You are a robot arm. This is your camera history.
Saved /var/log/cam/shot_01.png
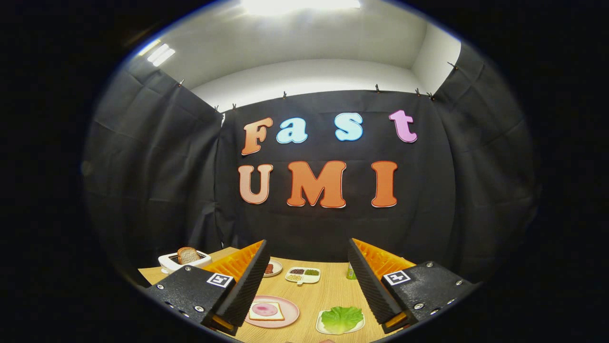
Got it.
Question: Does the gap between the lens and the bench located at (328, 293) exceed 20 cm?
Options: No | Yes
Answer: Yes

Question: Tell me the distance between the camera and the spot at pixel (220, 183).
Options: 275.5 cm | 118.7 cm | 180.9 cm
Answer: 118.7 cm

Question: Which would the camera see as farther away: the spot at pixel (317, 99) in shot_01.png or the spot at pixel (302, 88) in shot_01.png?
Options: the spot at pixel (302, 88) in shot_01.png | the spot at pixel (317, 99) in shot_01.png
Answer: the spot at pixel (302, 88) in shot_01.png

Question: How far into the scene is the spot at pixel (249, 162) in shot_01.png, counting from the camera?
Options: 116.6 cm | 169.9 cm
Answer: 116.6 cm

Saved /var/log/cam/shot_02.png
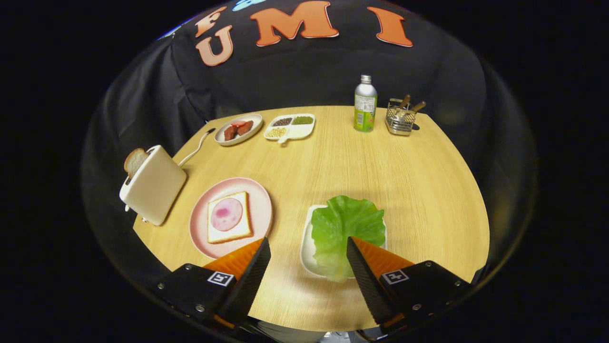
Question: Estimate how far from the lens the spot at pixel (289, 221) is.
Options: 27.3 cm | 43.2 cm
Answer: 27.3 cm

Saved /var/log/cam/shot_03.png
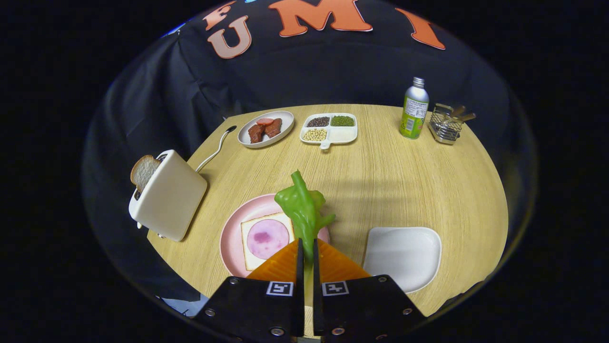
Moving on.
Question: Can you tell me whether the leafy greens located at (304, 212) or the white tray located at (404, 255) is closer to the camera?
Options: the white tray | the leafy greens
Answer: the leafy greens

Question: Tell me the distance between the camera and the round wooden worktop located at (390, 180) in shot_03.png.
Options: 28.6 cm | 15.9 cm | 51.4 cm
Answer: 28.6 cm

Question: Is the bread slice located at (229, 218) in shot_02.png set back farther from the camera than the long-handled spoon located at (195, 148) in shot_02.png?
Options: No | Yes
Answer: No

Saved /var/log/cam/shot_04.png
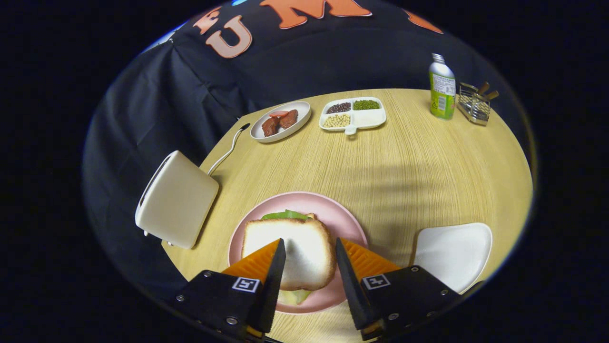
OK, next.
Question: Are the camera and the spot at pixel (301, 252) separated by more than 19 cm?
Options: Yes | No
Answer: No

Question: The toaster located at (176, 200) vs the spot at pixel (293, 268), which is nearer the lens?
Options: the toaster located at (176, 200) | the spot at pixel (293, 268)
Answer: the spot at pixel (293, 268)

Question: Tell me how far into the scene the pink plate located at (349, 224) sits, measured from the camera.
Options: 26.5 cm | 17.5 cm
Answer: 17.5 cm

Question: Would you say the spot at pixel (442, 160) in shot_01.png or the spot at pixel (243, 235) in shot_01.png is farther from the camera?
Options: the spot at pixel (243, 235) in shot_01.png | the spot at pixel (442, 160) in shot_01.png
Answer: the spot at pixel (243, 235) in shot_01.png

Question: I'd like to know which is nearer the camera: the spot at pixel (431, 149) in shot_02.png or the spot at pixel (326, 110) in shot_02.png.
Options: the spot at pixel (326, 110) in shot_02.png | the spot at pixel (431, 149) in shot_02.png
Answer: the spot at pixel (431, 149) in shot_02.png

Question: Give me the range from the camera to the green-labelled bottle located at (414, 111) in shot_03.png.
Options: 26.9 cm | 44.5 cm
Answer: 26.9 cm

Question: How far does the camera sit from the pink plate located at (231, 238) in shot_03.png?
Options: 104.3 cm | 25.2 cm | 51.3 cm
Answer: 25.2 cm

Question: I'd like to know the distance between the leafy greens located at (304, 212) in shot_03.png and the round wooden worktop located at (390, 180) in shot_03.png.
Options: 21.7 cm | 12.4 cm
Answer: 21.7 cm

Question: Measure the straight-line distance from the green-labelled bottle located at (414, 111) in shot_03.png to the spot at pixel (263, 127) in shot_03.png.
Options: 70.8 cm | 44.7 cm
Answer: 44.7 cm

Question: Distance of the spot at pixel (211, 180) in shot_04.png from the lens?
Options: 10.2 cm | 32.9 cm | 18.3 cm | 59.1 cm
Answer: 32.9 cm

